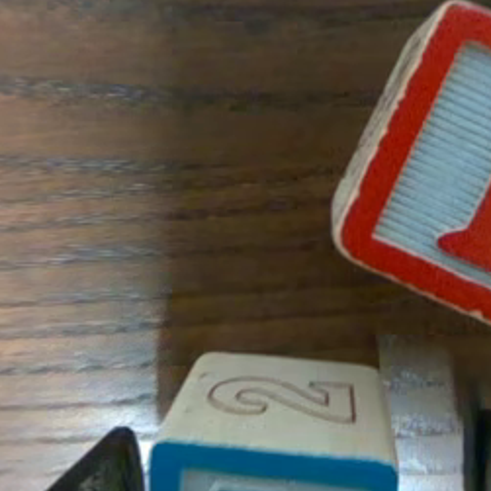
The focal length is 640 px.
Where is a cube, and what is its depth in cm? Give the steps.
Pixel: (272, 460)
Opposite edges: (151, 477), (396, 477)
Apparent span = 396 - 151 = 245 px
Physical span: about 2.9 cm
Distance = focal length * physical span / apparent span = 640 * 2.9 / 245 = 7.6 cm
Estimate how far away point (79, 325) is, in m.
0.105
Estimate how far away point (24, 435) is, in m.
0.109
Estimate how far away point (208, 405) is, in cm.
8.5
